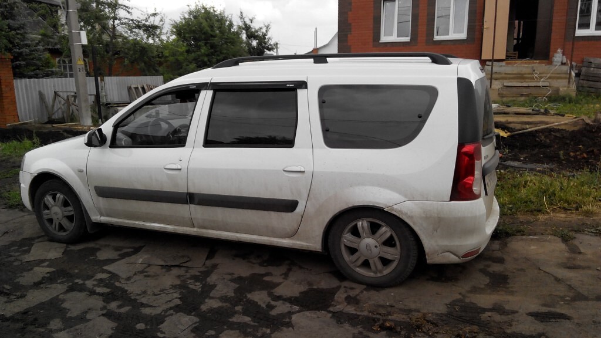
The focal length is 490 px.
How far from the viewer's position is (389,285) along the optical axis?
3.88m

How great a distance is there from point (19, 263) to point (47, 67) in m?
18.7

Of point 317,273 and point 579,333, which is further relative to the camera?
point 317,273

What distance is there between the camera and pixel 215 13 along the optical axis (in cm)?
2506

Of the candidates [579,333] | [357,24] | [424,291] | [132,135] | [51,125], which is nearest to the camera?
[579,333]

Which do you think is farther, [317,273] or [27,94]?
[27,94]

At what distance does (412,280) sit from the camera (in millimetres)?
4020

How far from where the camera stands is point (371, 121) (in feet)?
12.5

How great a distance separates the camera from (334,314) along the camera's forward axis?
352 centimetres

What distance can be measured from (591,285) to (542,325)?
2.85ft

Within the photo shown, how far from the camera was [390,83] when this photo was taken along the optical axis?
12.4ft

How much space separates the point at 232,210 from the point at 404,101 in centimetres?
171

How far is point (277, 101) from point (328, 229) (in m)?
1.16

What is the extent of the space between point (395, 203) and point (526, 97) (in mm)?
12485

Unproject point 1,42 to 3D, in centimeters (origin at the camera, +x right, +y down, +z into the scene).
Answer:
(-837, -354, 1364)

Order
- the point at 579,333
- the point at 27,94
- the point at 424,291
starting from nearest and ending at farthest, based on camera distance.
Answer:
the point at 579,333 < the point at 424,291 < the point at 27,94

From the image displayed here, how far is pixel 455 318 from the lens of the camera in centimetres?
341

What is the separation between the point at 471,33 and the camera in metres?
16.7

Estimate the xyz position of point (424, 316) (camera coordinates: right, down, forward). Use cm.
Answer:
(87, 104, 344)

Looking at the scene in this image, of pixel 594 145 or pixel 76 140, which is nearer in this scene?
pixel 76 140

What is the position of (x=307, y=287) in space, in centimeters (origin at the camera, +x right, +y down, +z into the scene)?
(6, 97, 397)

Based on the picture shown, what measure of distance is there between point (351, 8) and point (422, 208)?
15401 mm

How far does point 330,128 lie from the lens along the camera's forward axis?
3912 millimetres
